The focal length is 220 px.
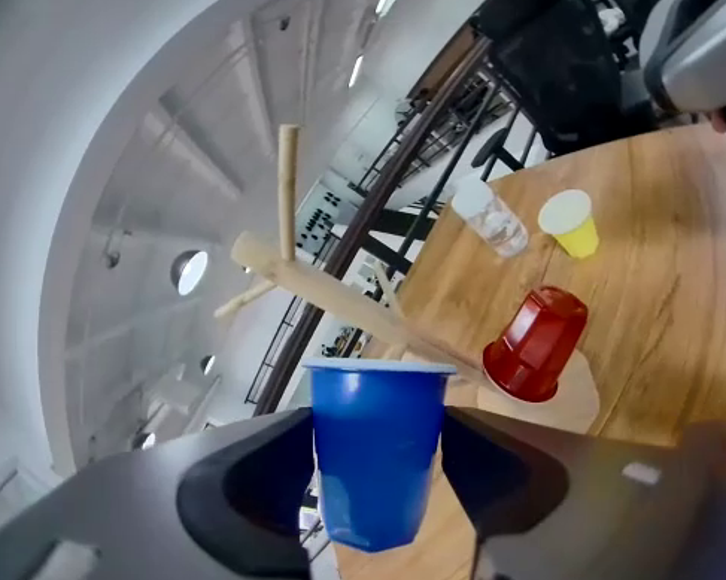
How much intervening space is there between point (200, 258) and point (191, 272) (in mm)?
174

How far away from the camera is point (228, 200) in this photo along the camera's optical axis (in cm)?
510.8

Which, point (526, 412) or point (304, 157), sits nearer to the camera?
point (526, 412)

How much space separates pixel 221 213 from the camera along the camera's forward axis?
506.0 cm

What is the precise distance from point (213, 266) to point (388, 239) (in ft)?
15.79

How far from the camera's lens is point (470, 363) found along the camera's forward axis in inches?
6.62

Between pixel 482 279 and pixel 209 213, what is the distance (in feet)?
19.14

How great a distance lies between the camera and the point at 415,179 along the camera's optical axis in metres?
4.56

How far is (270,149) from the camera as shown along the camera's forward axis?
532.0 cm

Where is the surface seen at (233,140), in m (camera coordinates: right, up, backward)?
(-2.645, 3.029, -3.811)

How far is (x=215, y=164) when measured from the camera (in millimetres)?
3766

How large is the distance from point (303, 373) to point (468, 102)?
25.121 ft

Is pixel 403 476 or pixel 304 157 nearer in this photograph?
pixel 403 476

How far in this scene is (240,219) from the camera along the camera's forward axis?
5838 millimetres

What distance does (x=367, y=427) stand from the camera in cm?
6.9

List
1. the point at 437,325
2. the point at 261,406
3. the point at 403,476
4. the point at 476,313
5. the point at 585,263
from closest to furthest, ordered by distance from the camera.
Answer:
the point at 403,476 → the point at 585,263 → the point at 476,313 → the point at 437,325 → the point at 261,406

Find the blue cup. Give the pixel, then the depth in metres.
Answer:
[376,419], 0.069 metres

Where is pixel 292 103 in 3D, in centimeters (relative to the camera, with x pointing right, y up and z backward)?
(-173.1, 449.3, -449.4)
